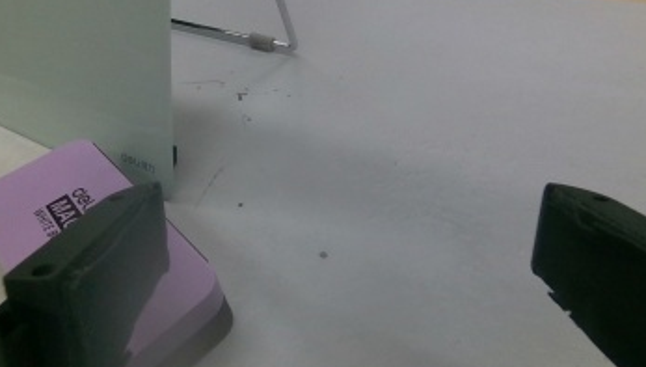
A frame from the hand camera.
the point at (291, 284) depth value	16.0cm.
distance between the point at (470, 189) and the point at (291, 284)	9.5cm.
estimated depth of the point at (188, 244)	13.6cm.
